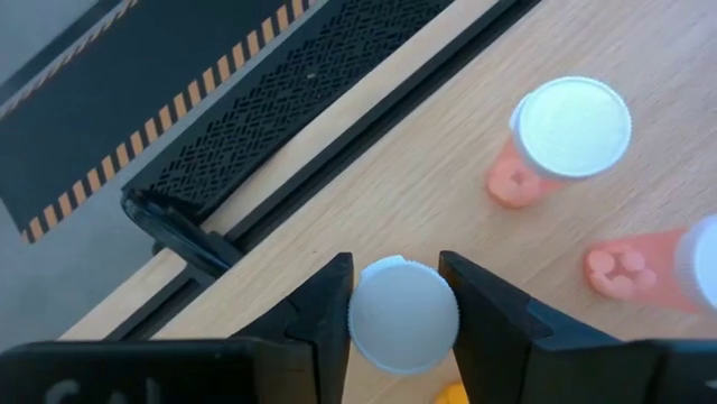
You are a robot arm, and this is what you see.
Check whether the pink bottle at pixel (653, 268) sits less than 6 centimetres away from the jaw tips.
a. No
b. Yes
a. No

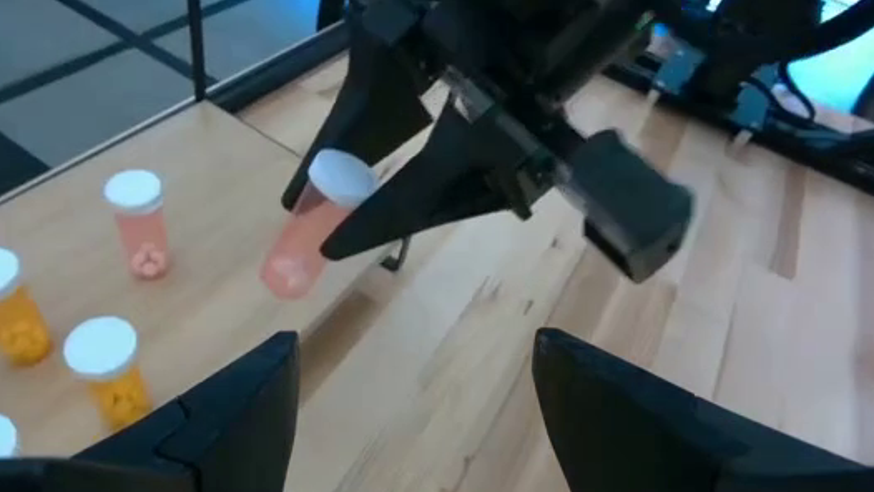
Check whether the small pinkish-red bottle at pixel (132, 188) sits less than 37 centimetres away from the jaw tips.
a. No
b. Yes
b. Yes

